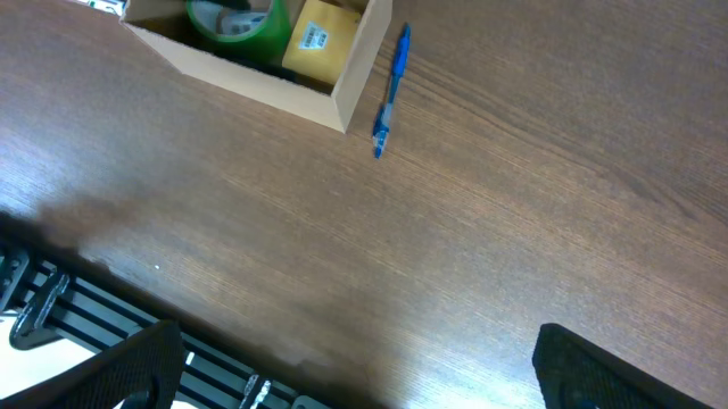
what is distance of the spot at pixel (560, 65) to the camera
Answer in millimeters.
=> 383 millimeters.
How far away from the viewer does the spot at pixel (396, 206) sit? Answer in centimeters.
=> 37.9 centimeters.
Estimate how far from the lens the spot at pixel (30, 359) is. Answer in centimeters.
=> 38.0 centimeters.
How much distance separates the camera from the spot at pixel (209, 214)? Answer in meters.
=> 0.387 meters.
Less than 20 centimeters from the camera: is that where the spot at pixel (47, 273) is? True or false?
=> False.
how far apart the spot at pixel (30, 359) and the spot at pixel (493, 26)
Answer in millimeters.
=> 596 millimeters.
